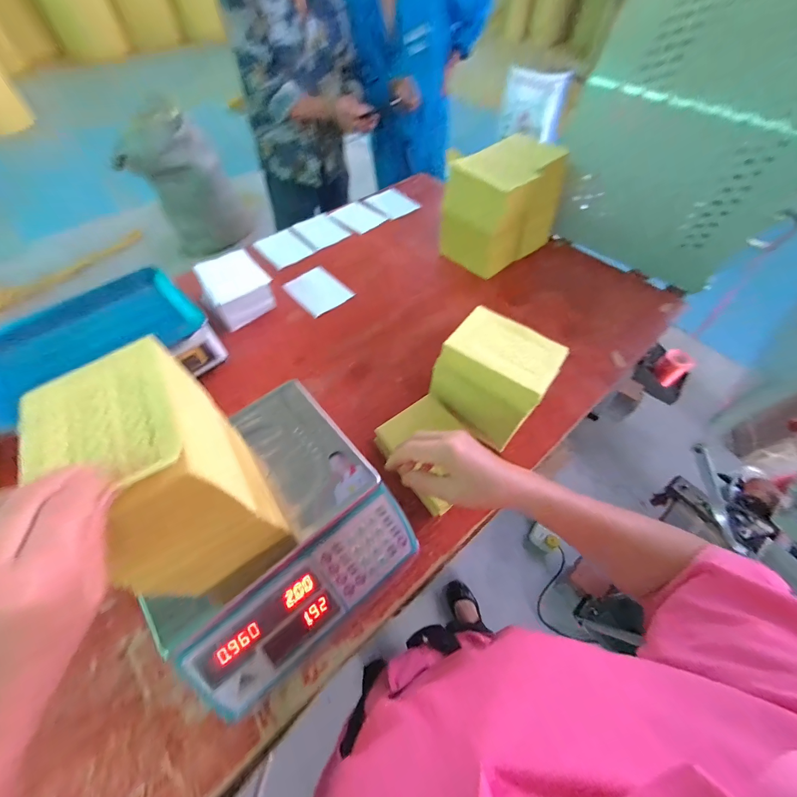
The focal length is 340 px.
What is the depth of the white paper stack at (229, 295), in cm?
75.6
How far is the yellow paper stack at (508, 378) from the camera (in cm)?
57.7
